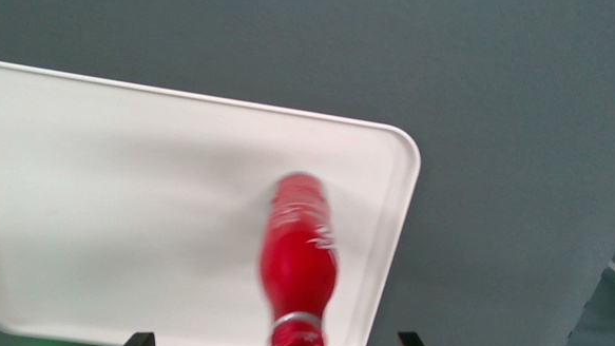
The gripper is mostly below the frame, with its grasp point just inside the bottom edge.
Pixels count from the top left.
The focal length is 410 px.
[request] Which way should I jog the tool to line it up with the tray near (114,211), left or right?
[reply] left
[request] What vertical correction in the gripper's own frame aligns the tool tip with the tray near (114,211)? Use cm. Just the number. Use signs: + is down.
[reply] -2
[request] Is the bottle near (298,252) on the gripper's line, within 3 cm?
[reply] Yes
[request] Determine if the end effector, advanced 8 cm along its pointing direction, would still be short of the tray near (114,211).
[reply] Yes
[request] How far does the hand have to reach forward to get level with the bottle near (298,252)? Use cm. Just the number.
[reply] 7
